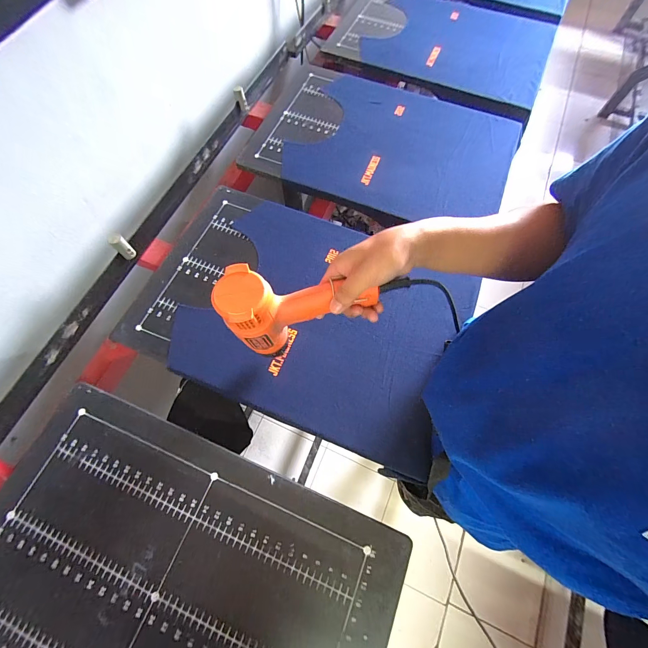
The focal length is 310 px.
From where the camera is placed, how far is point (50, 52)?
1.518ft

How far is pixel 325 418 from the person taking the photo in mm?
507

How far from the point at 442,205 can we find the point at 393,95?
37.2 centimetres

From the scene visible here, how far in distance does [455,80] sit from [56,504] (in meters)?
1.27

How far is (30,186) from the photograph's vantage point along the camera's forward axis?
19.75 inches

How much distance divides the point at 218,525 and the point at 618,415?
49.9 centimetres

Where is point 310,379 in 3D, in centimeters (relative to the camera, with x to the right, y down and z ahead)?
(-2.3, 9.8, 53.5)

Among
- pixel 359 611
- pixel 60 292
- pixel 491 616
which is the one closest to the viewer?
pixel 359 611

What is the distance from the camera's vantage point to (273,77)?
858 mm

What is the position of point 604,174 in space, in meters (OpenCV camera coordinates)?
(0.279, -0.149, 0.305)

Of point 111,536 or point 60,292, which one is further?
point 60,292

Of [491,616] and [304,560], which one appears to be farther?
[491,616]

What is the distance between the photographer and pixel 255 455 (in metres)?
1.30

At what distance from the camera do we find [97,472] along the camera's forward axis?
0.47 m

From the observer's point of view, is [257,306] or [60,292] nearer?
[257,306]

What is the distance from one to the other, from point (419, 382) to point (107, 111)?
752 mm

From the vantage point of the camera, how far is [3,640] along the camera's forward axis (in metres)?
0.40

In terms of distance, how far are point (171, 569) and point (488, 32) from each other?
1.48 meters

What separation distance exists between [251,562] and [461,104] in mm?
1087

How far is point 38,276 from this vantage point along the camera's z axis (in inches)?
22.19

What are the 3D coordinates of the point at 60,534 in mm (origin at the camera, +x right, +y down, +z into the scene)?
(-383, 305, 446)

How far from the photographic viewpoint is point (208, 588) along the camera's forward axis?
1.391 feet

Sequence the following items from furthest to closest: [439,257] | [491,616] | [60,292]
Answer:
[491,616], [60,292], [439,257]
